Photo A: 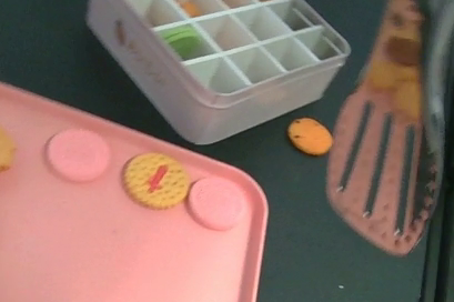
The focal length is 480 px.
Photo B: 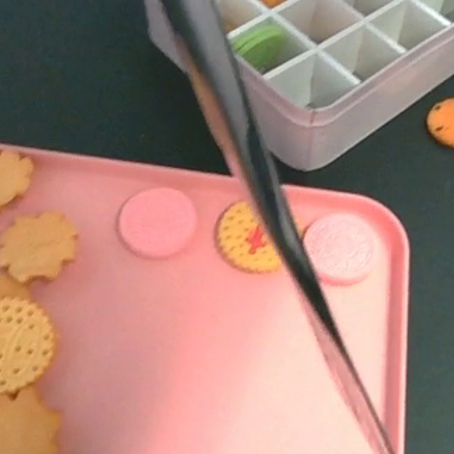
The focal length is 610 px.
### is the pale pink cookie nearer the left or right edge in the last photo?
left

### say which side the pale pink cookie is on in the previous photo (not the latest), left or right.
left

